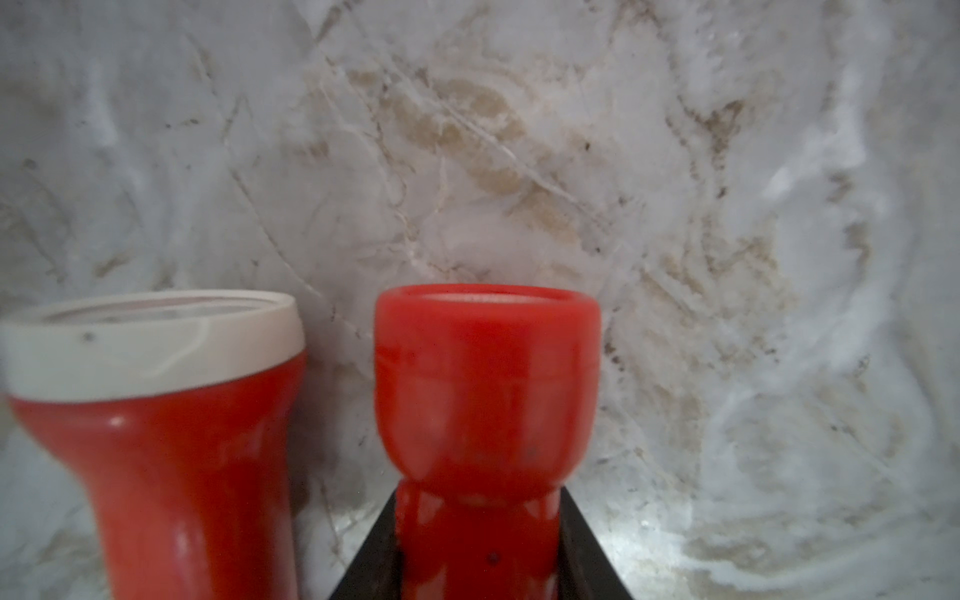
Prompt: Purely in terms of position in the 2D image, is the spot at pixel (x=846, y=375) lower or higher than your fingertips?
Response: higher

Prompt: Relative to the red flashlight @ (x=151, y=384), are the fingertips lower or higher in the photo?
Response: lower

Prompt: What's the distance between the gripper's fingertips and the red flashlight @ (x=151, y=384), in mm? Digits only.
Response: 77

